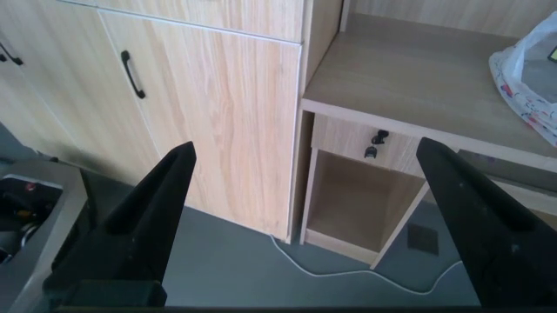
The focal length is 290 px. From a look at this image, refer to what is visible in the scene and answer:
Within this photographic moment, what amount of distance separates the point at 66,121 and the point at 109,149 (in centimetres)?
16.3

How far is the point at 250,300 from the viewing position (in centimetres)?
98.3

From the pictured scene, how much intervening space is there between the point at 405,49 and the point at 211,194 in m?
0.722

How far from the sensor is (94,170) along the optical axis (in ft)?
3.988

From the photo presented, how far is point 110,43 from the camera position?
632 mm

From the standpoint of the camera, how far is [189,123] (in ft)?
2.436

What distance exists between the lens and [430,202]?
1.186 meters

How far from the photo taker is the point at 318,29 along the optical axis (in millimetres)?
545

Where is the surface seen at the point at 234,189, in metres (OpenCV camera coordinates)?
(-0.137, 0.072, 0.901)

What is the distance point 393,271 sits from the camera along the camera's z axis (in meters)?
1.037

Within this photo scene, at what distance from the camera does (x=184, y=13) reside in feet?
1.707

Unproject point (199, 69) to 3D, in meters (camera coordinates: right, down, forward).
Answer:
(-0.166, -0.208, 0.602)

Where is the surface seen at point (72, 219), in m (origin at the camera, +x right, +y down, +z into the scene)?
(-0.678, 0.173, 0.938)

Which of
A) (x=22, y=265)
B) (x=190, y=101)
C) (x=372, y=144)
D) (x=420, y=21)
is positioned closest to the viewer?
(x=372, y=144)

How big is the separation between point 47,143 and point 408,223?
1.525 meters

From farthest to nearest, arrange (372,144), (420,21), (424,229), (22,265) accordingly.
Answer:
(424,229) > (22,265) > (420,21) > (372,144)

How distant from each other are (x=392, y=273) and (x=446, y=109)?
69.8cm

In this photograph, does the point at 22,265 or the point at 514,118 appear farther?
the point at 22,265

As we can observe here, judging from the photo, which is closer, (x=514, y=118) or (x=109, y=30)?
(x=514, y=118)

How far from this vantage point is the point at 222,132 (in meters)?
0.726

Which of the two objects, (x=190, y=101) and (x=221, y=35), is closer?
(x=221, y=35)

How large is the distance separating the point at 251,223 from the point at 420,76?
2.314ft

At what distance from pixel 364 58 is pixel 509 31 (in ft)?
1.355
